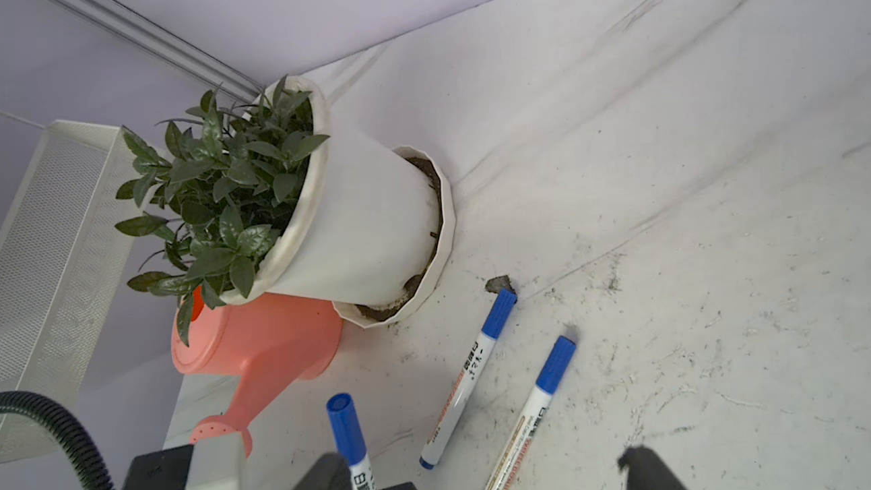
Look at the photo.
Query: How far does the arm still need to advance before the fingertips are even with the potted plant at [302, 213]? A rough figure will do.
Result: 19 centimetres.
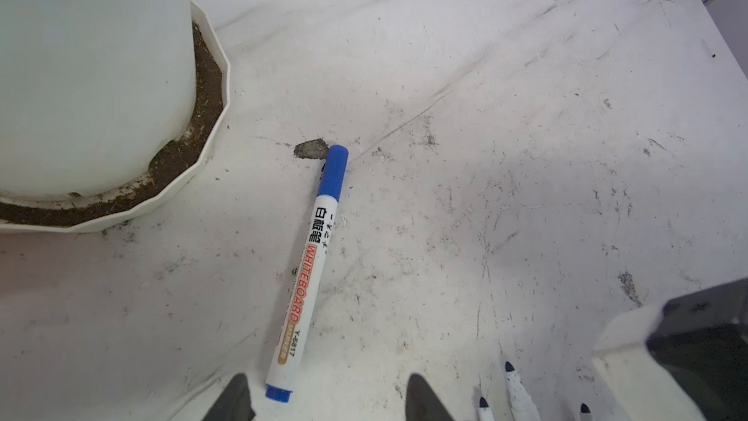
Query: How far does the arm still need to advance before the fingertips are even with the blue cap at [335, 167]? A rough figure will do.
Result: 13 centimetres.
